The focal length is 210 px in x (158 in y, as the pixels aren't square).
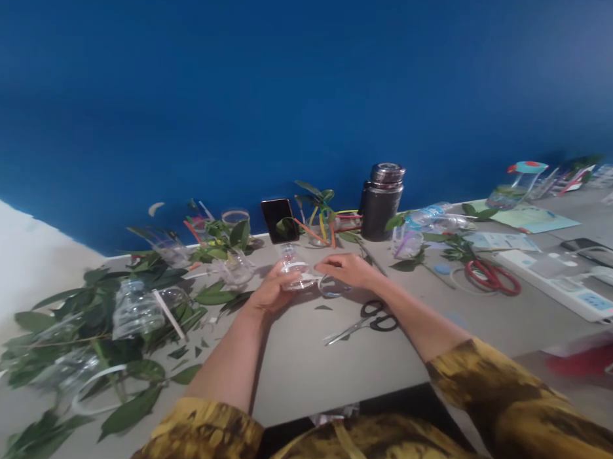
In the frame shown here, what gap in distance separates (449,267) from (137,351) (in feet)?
2.161

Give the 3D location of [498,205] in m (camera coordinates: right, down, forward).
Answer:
(0.642, -0.105, 0.665)

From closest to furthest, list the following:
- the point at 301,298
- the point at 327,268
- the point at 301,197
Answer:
1. the point at 327,268
2. the point at 301,298
3. the point at 301,197

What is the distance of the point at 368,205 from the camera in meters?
0.512

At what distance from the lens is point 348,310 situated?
0.403m

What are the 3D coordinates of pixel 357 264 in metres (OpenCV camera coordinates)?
(0.093, 0.085, 0.376)

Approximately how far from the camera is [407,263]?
1.605 feet

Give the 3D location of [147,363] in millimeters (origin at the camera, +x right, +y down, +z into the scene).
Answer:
(-262, 296, 356)

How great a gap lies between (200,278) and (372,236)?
46.7cm

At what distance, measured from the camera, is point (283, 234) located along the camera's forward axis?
554 millimetres

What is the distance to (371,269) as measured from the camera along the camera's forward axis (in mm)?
371

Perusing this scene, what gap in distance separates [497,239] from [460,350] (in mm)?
458

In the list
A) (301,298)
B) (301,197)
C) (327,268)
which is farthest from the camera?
(301,197)

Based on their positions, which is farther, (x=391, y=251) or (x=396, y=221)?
(x=391, y=251)

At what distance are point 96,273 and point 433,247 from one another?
2.788ft

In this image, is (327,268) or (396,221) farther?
(396,221)

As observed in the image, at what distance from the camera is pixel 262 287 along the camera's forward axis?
374 mm

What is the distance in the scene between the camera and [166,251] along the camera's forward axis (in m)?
0.571

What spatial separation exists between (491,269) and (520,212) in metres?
0.385

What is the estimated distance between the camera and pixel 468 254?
49.8cm

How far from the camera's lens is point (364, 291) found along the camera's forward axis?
0.429 m

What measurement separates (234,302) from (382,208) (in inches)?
17.10

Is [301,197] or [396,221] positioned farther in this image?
[301,197]
